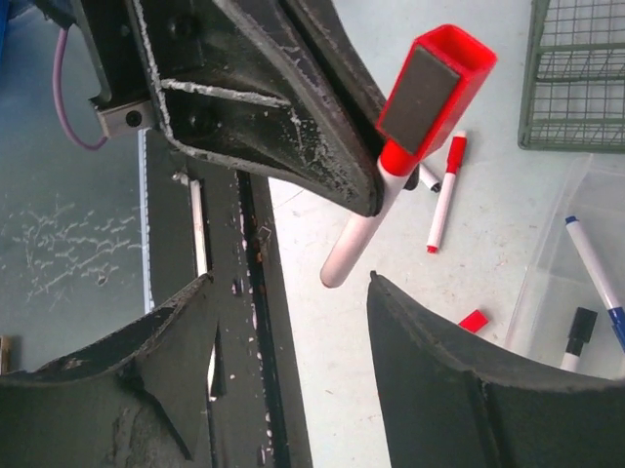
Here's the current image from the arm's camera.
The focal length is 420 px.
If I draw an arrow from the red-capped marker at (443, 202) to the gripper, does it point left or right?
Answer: left
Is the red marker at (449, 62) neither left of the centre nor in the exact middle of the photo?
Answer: yes
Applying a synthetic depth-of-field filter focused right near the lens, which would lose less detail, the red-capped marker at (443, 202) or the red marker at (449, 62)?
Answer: the red marker
